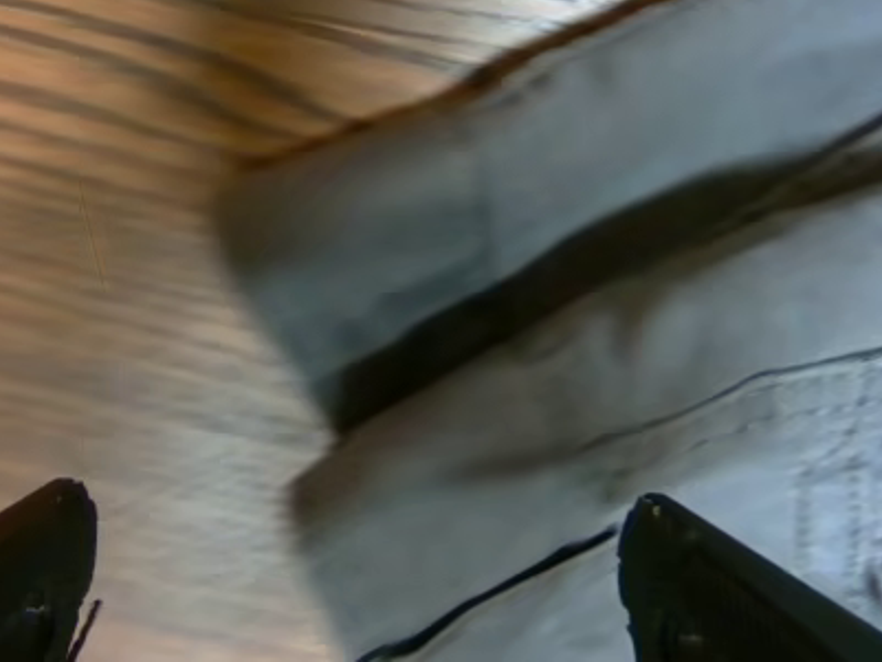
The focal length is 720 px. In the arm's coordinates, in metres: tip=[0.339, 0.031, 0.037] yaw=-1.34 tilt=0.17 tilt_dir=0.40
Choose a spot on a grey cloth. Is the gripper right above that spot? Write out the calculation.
Grey cloth: pixel (696, 251)
Where the gripper would land: (366, 369)
Error right in the image ≈ 0.061 m
Error up in the image ≈ 0.026 m
Image right, in the arm's axes = (cos(yaw), sin(yaw)) = (cos(-1.34), sin(-1.34)) = (0.229, -0.973)
Image up, in the arm's axes = (-sin(yaw), cos(yaw)) = (0.973, 0.229)
Move = error right * image right + error up * image up = 0.061 * (0.229, -0.973) + 0.026 * (0.973, 0.229) = (0.039, -0.053) m
Target = tip + move = (0.339, 0.031) + (0.039, -0.053) = (0.378, -0.022) m
Distance to move = sqrt(0.039^2 + (-0.053)^2) = 0.066 m
Lined up (within 0.02 m)? 0.066 >= 0.02, so no
